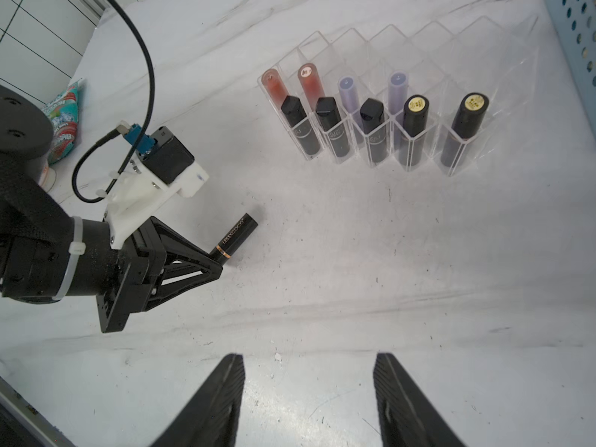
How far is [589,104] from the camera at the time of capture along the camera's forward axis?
21.8cm

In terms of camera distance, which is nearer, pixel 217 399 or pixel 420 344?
pixel 217 399

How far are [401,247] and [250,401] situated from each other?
0.219 m

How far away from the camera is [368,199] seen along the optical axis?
11.01 inches

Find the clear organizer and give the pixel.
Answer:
(496, 76)

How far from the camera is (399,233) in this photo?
0.849 feet

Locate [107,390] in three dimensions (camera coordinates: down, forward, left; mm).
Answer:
(201, 337, 246)

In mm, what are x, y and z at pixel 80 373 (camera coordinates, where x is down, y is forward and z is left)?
(193, 359, 299)

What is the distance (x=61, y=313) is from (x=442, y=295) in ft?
1.750

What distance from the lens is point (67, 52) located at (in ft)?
1.960

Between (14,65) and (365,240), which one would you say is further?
(14,65)

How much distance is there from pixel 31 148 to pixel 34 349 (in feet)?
1.404

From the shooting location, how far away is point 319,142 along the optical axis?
1.031 feet

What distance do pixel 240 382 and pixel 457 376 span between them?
0.211m

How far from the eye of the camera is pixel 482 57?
0.896 feet

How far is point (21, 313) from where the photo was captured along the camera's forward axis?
1.438ft

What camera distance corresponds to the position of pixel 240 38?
0.428m

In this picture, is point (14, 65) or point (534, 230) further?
point (14, 65)
